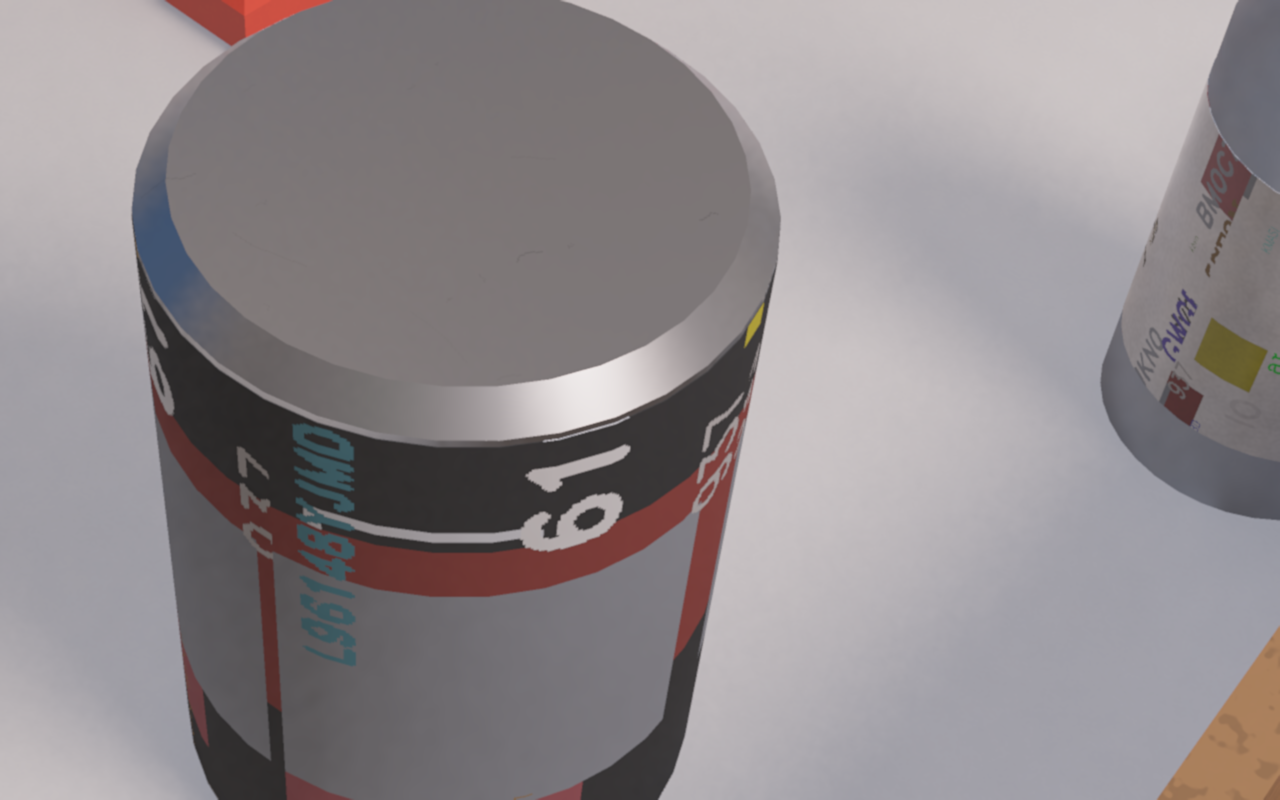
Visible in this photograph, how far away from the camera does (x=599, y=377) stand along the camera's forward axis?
9.14 inches

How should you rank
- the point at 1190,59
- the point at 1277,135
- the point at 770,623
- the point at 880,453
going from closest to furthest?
the point at 1277,135 → the point at 770,623 → the point at 880,453 → the point at 1190,59

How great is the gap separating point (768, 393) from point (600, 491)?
141mm

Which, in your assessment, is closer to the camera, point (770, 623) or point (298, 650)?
point (298, 650)

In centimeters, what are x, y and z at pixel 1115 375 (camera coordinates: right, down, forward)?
(8.2, -0.4, 37.9)

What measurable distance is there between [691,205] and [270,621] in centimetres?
7.1

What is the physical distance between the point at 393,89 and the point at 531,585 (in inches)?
2.37

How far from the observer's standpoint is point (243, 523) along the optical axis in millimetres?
252

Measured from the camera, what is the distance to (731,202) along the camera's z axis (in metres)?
0.250

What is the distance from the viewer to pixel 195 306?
0.772ft

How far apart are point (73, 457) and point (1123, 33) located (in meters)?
0.230

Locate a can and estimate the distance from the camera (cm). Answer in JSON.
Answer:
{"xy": [448, 396], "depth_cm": 22.9}

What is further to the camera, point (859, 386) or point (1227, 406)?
point (859, 386)

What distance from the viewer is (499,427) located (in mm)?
229

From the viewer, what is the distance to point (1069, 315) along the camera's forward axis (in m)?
0.399

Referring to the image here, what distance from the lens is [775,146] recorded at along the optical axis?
0.422 metres

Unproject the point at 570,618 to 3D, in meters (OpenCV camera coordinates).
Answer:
(-0.008, 0.026, 0.259)

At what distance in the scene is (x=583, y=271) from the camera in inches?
9.49
